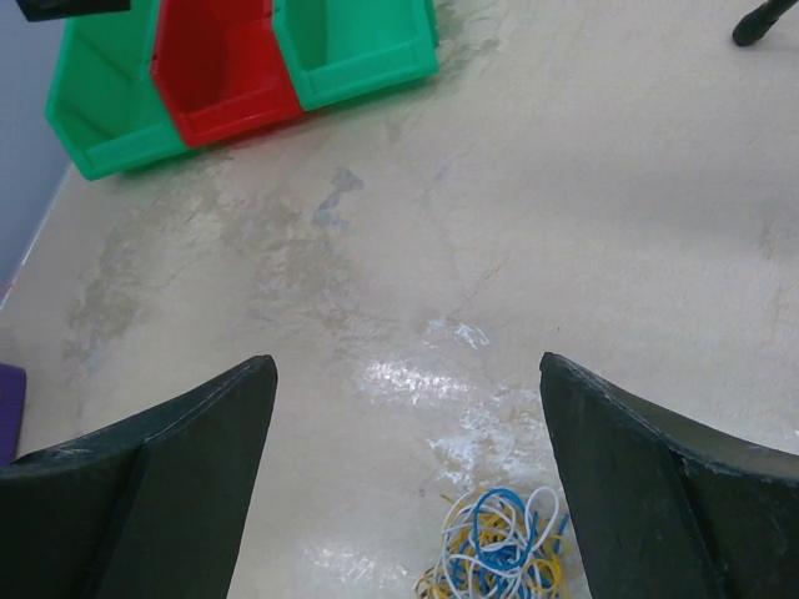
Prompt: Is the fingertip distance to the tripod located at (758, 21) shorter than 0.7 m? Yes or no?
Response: Yes

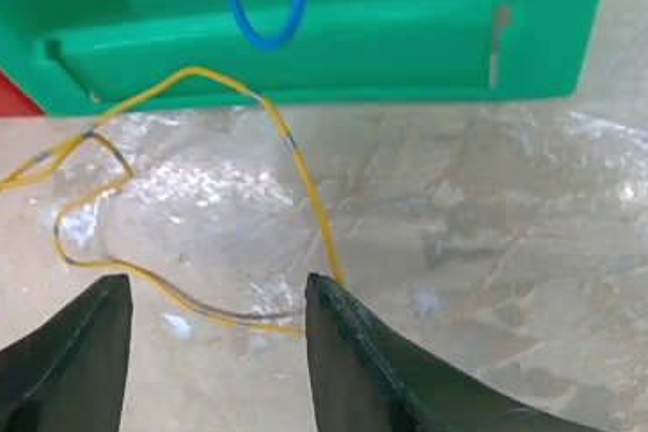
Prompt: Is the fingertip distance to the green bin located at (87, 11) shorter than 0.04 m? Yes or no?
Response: No

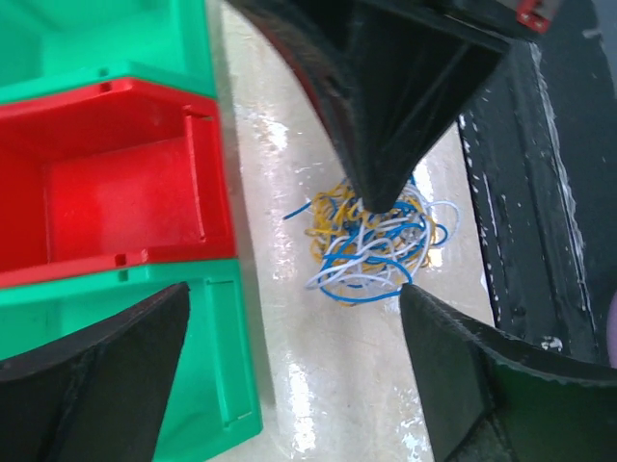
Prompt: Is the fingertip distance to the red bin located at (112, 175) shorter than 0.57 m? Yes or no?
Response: Yes

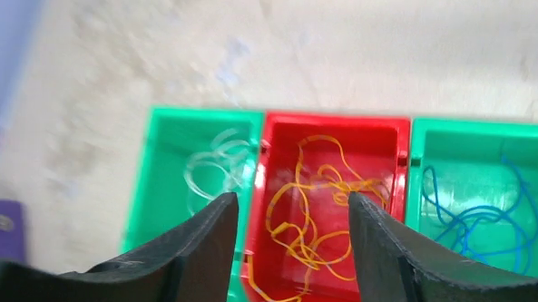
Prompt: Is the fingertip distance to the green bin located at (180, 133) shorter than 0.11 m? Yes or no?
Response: No

